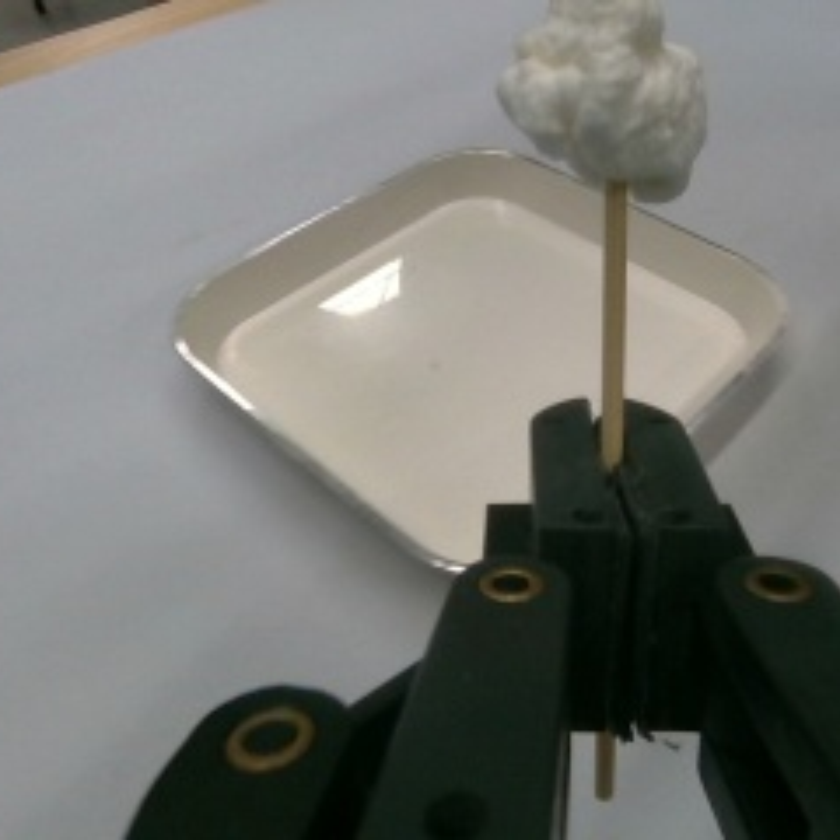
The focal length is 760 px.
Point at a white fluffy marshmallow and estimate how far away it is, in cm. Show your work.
Pixel: (600, 92)
Edges: (520, 50), (705, 124)
Apparent size = √((705 - 520)² + (124 - 50)²) = 199 px
Actual size ≈ 2.4 cm
Depth = focal length × actual size / apparent size = 760 × 2.4 / 199 = 9.2 cm
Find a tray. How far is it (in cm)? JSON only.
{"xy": [393, 330], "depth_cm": 25.0}
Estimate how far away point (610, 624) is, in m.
0.081
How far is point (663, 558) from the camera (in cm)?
7.8
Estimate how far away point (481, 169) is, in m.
0.296
